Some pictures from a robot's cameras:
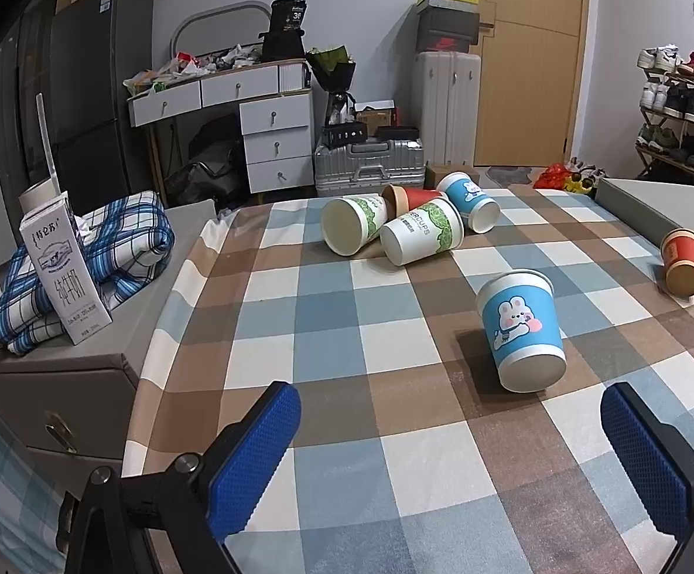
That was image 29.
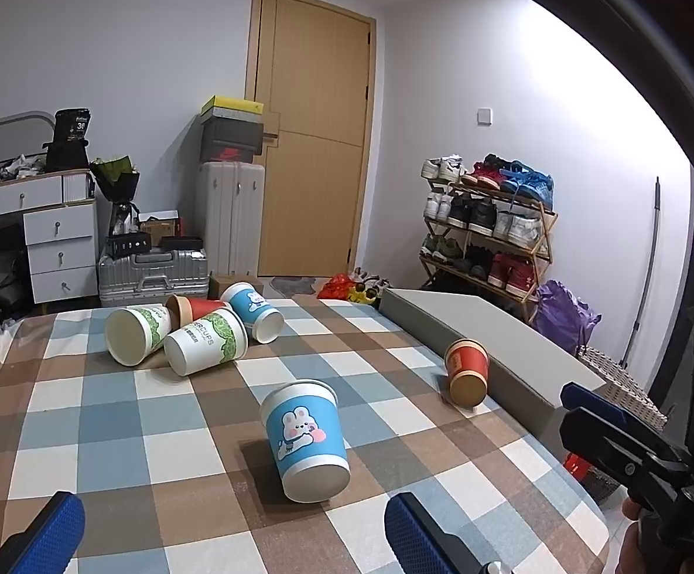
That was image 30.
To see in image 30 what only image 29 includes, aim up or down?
down
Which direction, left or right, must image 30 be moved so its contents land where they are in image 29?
right
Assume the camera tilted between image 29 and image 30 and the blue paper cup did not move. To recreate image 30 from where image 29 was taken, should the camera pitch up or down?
up
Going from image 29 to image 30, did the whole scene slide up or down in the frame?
down
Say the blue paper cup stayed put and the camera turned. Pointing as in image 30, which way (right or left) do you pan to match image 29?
left
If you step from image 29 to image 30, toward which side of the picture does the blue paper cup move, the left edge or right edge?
left edge
